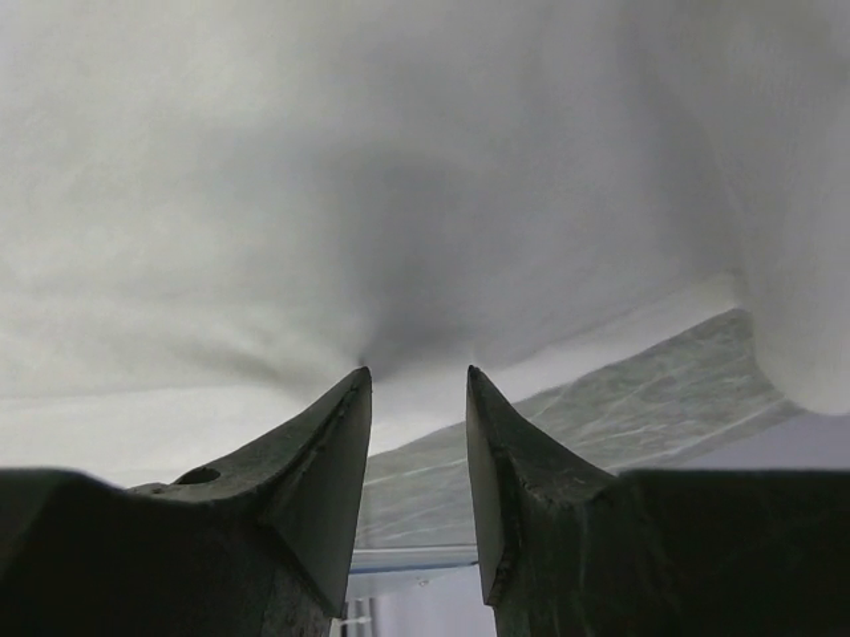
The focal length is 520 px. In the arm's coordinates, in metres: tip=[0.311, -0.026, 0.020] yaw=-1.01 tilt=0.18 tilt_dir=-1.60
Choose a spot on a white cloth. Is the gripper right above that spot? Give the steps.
White cloth: at (263, 198)
Where the gripper would land: (413, 358)
Gap right in the image ≈ -0.025 m
Gap up in the image ≈ 0.068 m
Image right, in the arm's axes = (cos(yaw), sin(yaw)) = (cos(-1.01), sin(-1.01)) = (0.532, -0.847)
Image up, in the arm's axes = (-sin(yaw), cos(yaw)) = (0.847, 0.532)
Move = gap right · image right + gap up · image up = -0.025 · (0.532, -0.847) + 0.068 · (0.847, 0.532) = (0.044, 0.057) m
Target = tip + move = (0.311, -0.026) + (0.044, 0.057) = (0.355, 0.031) m
Distance to move = √(0.044² + 0.057²) = 0.072 m
Lined up (within 0.02 m)? 0.072 ≥ 0.02, so no
